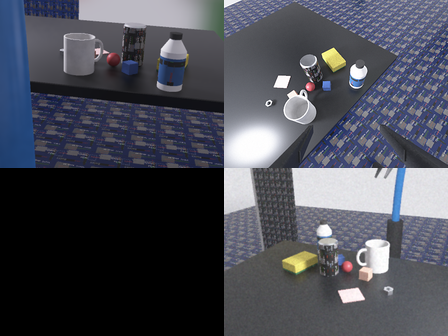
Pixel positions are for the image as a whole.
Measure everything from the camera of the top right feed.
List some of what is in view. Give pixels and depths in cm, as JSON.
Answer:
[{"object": "sponge", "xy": [334, 60], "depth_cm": 49.3}, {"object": "ball", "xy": [310, 86], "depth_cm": 43.5}, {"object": "bottle", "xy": [357, 74], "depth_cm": 36.6}, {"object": "block", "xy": [326, 86], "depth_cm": 43.6}, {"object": "can", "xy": [311, 68], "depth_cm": 38.7}, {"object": "mug", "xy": [299, 109], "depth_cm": 42.7}]

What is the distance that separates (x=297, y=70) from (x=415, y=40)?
219.1 centimetres

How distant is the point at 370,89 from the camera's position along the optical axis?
1.46 metres

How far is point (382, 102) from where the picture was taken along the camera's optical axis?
136.2cm

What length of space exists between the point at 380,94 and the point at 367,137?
57.1cm

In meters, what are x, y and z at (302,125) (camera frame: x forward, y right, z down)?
(0.401, -0.130, 0.160)

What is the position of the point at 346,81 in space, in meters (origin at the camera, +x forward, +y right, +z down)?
(0.475, 0.048, -0.010)

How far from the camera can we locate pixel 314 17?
2.421 ft

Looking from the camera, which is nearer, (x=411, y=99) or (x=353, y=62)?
(x=353, y=62)

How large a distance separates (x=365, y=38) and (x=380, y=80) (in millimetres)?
926

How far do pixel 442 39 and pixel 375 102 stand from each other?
5.630ft

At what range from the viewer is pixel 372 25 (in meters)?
2.12

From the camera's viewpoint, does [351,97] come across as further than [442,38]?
No

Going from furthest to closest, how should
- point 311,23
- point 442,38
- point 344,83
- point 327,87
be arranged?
point 442,38 → point 311,23 → point 344,83 → point 327,87

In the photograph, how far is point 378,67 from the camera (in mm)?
499

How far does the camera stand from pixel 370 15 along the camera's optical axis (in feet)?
7.48

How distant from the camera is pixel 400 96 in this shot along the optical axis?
138.3 centimetres

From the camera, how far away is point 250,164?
1.161ft
